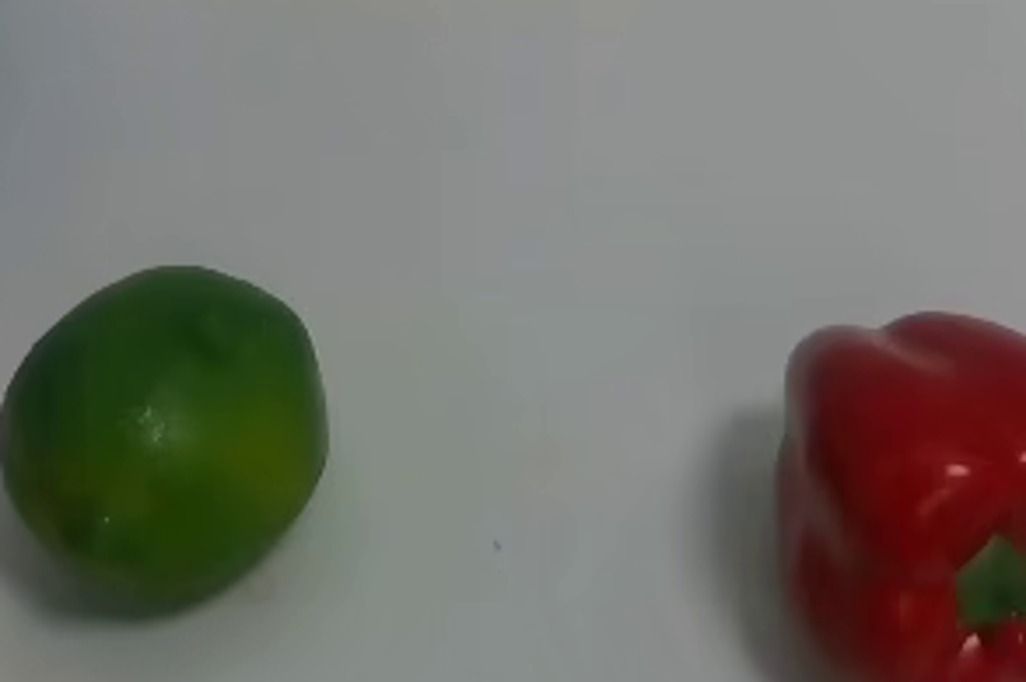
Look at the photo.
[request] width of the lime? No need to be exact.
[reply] 75 mm
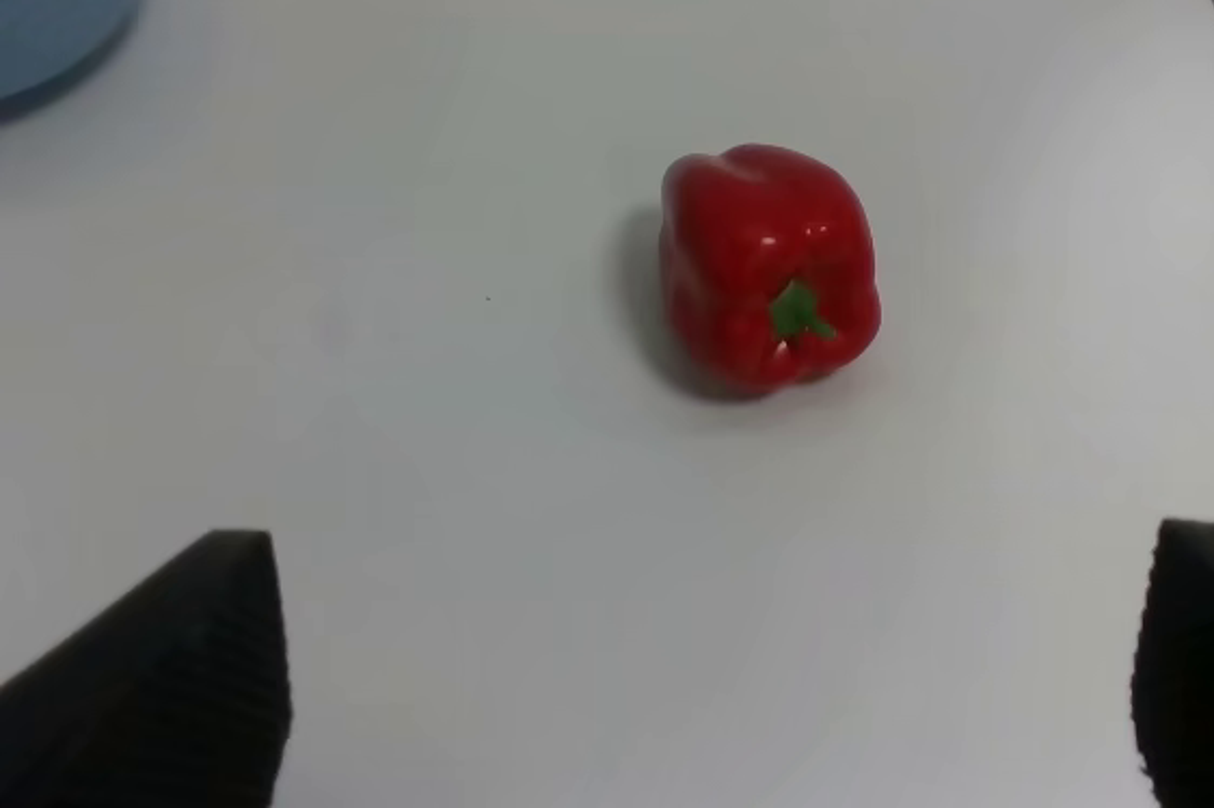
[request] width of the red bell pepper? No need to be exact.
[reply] 75 mm
